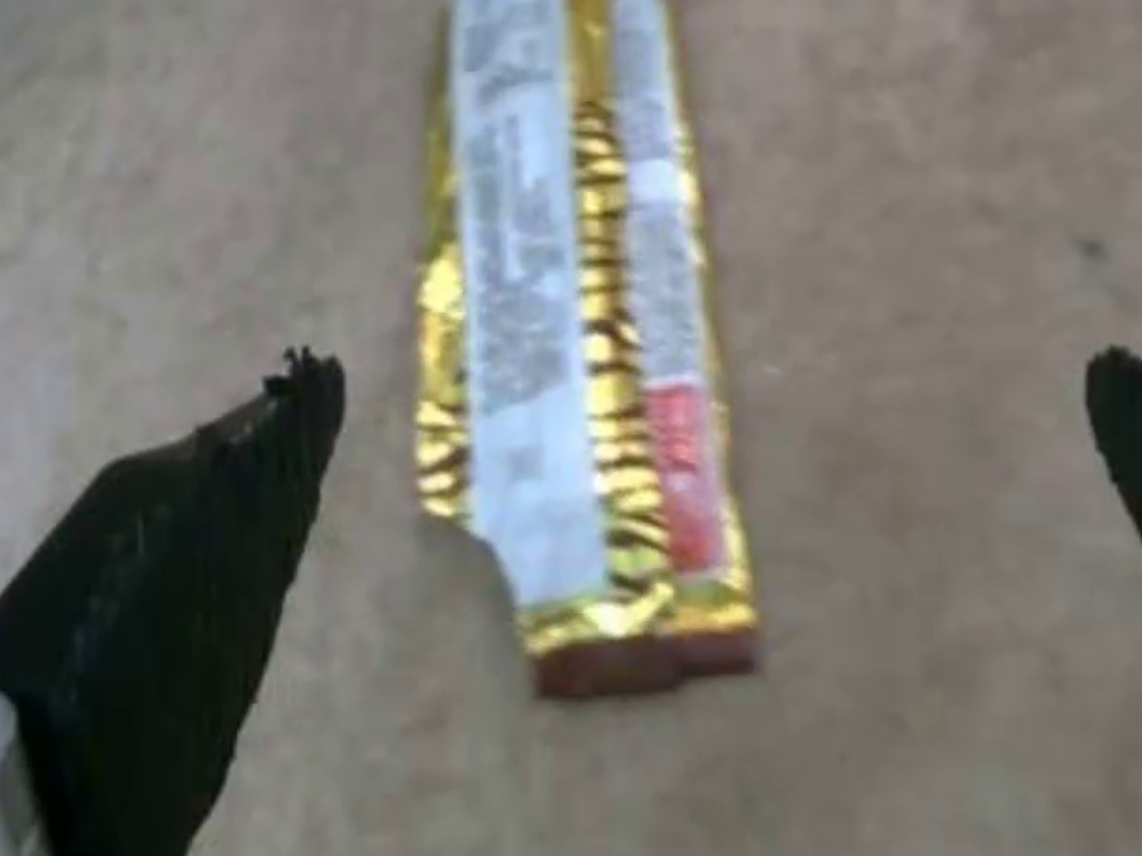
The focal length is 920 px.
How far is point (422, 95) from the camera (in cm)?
27.8
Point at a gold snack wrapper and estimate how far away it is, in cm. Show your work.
Position in the image: (580, 258)
Edges: (429, 239), (703, 203)
Size in the image = sqrt((703 - 429)**2 + (239 - 203)**2) = 276 px
Actual size ~ 7.3 cm
Distance = focal length * actual size / size in the image = 920 * 7.3 / 276 = 24.3 cm
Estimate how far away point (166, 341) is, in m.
0.277
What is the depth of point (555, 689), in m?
0.211
